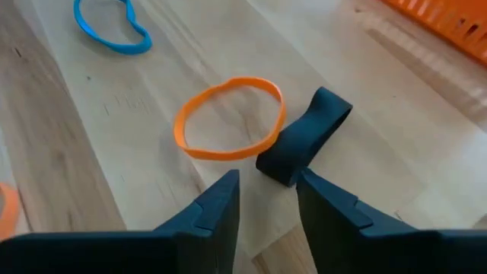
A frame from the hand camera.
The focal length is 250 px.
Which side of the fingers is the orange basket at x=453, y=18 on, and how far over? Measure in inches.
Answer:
right: 4
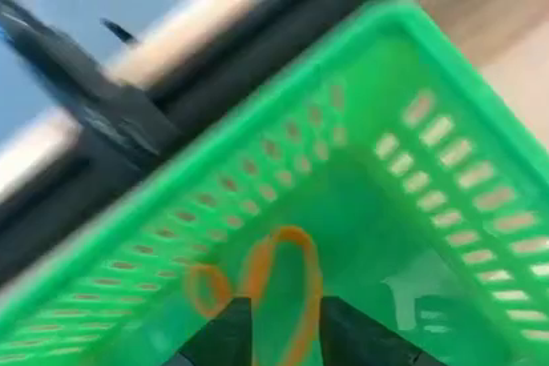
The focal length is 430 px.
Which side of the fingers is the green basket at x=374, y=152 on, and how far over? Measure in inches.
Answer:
right: 1
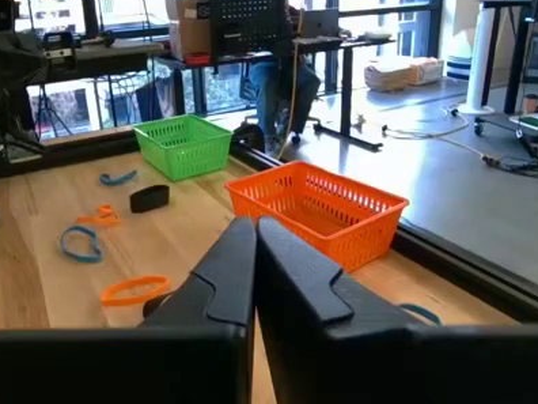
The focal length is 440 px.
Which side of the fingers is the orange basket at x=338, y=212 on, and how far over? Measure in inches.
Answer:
right: 5
